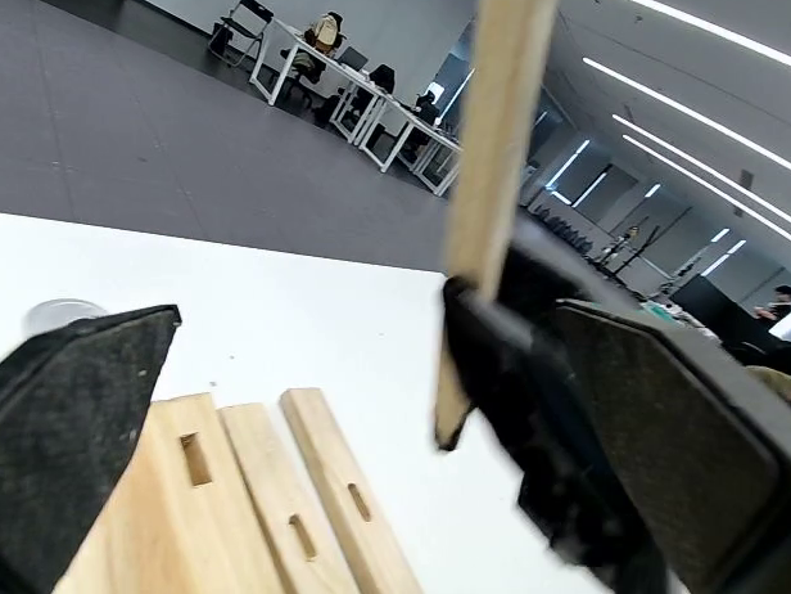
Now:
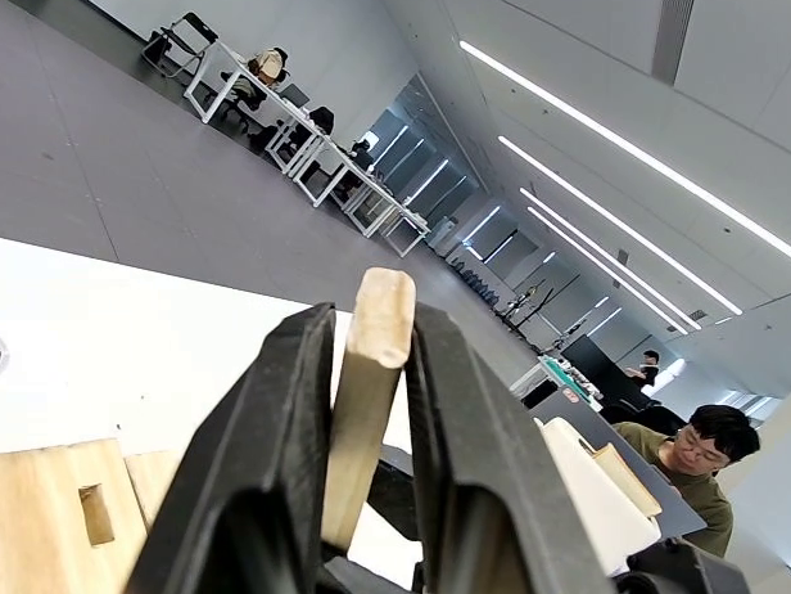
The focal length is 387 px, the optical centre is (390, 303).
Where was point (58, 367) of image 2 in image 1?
hidden
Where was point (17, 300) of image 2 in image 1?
[118, 279]
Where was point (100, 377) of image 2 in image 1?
[195, 342]
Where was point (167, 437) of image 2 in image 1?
[257, 393]
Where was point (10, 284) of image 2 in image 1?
[111, 266]
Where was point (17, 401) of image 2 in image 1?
hidden
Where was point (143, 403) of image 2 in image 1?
[233, 363]
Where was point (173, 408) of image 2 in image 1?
[261, 367]
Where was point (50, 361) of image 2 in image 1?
hidden
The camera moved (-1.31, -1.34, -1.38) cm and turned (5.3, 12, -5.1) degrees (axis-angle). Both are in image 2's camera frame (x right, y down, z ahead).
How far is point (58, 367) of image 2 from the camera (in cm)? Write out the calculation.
In image 1: hidden, so can't triangulate
Depth: about 29.6 cm
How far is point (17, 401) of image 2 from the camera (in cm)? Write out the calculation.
In image 1: hidden, so can't triangulate
Depth: about 25.8 cm
